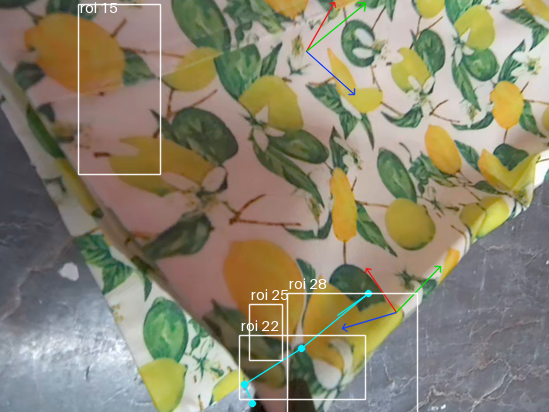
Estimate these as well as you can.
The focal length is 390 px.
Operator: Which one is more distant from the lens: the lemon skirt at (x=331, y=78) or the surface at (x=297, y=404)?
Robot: lemon skirt at (x=331, y=78)
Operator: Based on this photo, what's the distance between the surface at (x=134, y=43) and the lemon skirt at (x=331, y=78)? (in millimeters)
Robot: 78
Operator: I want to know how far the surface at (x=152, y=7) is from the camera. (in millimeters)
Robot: 131
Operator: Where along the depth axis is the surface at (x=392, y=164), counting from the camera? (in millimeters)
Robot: 169
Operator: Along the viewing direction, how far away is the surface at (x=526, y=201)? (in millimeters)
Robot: 193
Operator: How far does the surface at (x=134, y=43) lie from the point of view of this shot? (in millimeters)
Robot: 129
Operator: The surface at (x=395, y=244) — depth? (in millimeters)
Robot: 150
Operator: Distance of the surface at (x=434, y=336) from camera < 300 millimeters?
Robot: Yes.
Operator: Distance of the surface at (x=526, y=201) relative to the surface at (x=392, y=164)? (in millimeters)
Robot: 80
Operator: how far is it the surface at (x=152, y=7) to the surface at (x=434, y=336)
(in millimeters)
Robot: 222
